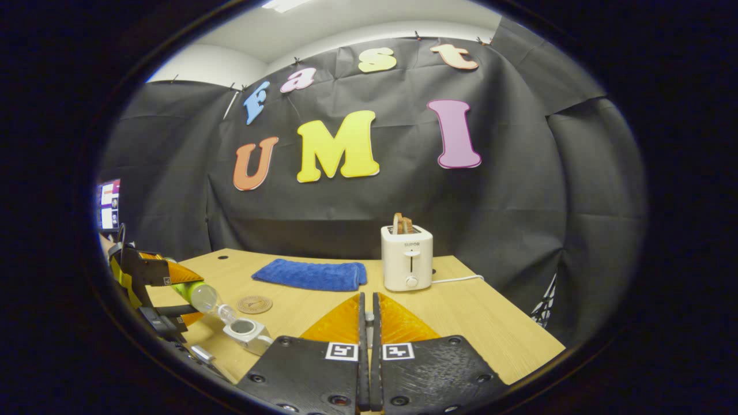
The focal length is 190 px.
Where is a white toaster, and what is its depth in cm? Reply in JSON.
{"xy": [408, 246], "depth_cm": 40.3}
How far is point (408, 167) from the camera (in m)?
0.599
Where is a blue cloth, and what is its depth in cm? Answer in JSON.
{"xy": [326, 277], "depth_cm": 50.1}
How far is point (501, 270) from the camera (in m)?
0.529
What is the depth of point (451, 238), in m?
0.606
